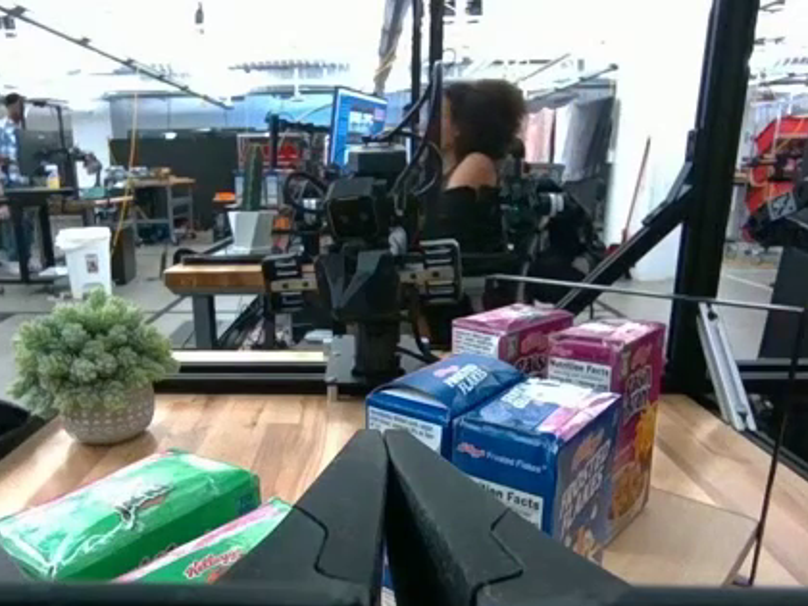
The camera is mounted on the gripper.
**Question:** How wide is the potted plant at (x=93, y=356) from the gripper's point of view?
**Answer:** I'd put it at 14.0 cm.

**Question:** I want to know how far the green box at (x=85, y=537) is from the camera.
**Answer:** I'd say 16.5 cm.

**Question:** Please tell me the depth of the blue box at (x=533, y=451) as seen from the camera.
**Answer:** 22.5 cm, roughly.

